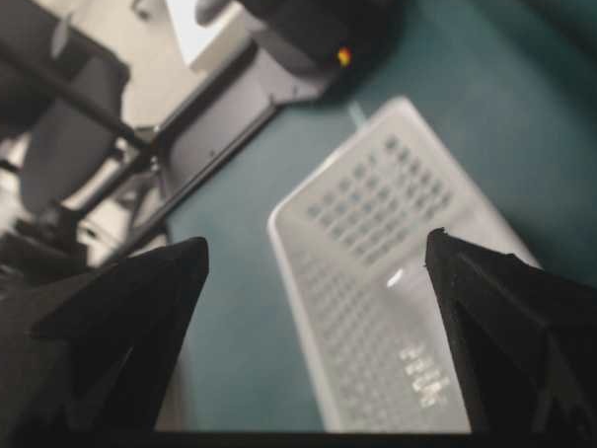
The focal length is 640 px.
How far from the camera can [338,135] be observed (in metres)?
0.675

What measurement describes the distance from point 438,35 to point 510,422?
0.581 meters

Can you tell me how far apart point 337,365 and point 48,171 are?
177.9 cm

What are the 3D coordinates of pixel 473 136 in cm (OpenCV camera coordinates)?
(15.0, -7.5, 55.5)

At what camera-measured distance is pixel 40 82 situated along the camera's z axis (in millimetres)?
855

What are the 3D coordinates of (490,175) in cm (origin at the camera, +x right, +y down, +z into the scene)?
(15.6, -4.0, 52.4)

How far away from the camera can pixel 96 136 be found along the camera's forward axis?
1857 millimetres

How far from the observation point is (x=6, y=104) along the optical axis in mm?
2147

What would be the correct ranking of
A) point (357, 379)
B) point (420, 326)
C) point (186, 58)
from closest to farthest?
point (357, 379) < point (420, 326) < point (186, 58)

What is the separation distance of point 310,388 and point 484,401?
42.7cm

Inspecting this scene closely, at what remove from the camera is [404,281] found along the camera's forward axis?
530 mm

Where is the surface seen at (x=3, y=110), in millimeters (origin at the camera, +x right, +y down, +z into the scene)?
(-998, -386, 2160)

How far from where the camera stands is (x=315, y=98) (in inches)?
28.12

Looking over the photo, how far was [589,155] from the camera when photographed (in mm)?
474

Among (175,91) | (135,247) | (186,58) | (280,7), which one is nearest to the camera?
(280,7)

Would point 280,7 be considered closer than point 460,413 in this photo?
No

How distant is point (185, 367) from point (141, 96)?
2284 mm

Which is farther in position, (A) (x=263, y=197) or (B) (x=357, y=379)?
(A) (x=263, y=197)

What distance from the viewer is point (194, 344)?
2.183 ft

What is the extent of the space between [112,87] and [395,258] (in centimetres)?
167.3

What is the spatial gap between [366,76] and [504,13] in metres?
0.154

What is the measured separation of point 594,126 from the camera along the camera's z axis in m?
0.483

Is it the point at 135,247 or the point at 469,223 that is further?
the point at 135,247
